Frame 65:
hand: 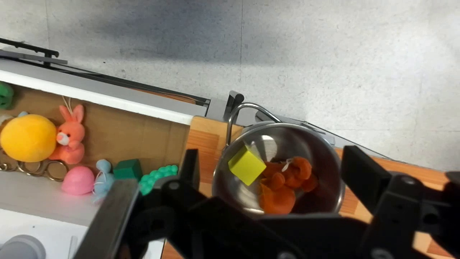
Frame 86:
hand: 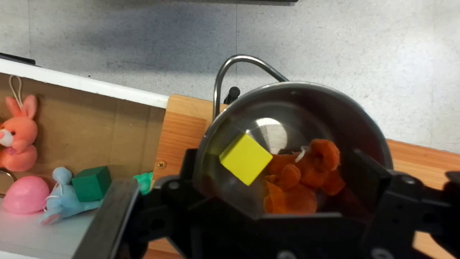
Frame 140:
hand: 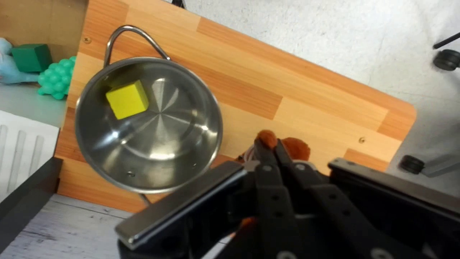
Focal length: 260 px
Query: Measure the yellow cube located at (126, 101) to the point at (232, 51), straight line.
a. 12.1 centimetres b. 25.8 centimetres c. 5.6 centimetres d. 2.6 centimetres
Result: a
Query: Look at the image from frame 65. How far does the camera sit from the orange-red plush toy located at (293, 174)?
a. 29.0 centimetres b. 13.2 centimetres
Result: a
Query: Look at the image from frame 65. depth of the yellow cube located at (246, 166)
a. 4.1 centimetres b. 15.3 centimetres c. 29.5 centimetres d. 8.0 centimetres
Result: c
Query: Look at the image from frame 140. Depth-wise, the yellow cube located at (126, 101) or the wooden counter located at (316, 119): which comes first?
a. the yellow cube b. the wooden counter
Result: a
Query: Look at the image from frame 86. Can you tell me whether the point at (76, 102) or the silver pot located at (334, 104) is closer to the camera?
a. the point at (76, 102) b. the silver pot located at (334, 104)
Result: b
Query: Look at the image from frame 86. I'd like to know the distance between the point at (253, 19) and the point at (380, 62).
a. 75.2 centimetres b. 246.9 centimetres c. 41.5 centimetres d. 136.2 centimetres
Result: c
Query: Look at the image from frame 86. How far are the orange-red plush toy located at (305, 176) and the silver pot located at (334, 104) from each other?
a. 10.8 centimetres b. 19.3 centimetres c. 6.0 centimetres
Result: c
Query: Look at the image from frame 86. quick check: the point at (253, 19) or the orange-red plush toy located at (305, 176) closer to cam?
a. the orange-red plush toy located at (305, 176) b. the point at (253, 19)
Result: a
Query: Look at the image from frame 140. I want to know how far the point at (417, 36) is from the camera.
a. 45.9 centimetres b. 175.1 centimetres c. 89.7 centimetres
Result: c
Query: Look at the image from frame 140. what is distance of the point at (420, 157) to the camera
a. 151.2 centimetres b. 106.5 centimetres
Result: b
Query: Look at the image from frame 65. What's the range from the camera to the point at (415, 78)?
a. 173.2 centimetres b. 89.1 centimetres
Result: b
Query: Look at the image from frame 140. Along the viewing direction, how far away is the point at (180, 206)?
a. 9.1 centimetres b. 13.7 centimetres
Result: a
